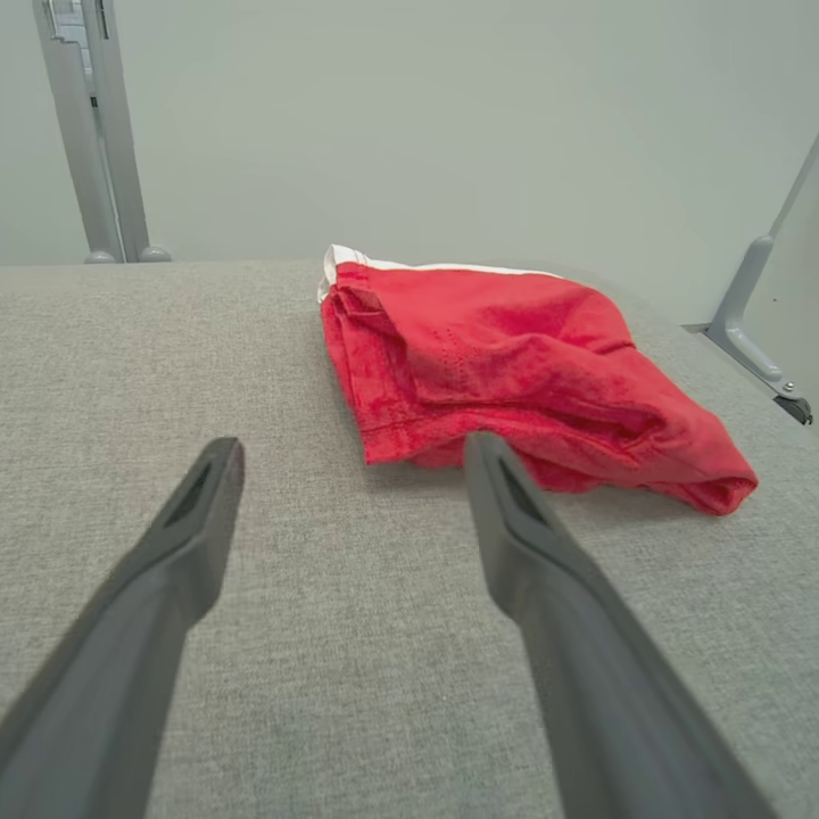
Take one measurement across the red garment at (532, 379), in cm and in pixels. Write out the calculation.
Real span ≈ 13.7 cm
Endpoints: (329, 349), (696, 404)
Span in the image = √((696 - 329)² + (404 - 349)²) = 371 px
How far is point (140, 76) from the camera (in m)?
0.564
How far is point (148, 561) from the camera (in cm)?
7.9
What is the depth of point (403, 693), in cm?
15.5
